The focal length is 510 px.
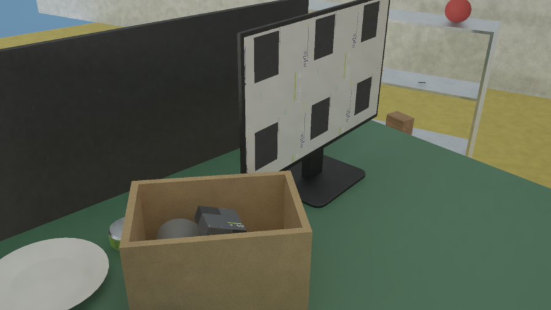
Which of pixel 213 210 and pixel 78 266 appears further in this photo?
pixel 78 266

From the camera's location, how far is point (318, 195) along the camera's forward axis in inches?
47.63

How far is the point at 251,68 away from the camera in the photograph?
0.956 metres

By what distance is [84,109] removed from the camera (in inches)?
50.44

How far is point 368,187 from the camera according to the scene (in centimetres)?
126.3

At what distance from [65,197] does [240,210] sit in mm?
581

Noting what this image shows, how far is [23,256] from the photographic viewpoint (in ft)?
3.282

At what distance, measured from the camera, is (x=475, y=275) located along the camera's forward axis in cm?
98.3

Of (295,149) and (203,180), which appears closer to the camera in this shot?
(203,180)

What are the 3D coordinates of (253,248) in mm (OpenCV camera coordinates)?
(-36, 149, 815)

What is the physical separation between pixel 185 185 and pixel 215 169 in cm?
38.0

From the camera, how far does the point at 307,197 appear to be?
1.205 metres

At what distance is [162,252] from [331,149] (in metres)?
0.754

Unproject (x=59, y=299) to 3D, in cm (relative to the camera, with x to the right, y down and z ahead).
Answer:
(-38.4, 25.7, 91.0)

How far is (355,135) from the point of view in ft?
5.008

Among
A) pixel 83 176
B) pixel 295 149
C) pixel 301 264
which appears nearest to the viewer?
pixel 301 264

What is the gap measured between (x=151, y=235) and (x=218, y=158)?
42.9 cm
